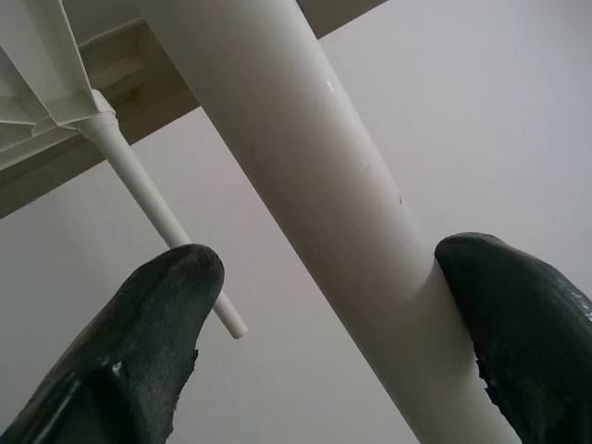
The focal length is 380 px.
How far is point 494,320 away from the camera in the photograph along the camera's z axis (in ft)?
0.24

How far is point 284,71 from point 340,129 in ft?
0.05

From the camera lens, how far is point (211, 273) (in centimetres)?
9.0

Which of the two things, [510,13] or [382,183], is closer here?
[382,183]

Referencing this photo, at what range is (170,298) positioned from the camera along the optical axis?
71 millimetres

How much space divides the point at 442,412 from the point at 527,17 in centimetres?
105.1

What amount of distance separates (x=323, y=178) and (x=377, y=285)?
0.03m

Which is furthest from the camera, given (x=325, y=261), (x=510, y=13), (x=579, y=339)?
(x=510, y=13)

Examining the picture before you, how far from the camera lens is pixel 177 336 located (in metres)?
0.07

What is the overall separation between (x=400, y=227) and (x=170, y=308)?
0.05 metres

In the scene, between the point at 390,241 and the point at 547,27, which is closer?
the point at 390,241

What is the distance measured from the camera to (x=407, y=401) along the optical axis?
0.09 metres

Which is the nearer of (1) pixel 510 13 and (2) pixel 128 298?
(2) pixel 128 298

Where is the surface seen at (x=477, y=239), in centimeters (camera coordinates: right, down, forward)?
(4.2, 0.5, 8.7)

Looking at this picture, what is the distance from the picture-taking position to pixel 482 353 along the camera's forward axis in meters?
0.08

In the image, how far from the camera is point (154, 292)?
69 millimetres

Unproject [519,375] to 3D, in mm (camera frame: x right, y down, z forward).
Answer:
(41, 29, 67)

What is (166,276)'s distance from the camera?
0.244ft

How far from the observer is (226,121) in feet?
0.25

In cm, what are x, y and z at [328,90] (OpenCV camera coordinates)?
(0.7, -2.6, 7.7)

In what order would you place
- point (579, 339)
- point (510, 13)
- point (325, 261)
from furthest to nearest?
point (510, 13) → point (325, 261) → point (579, 339)

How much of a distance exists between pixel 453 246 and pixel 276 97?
54 mm
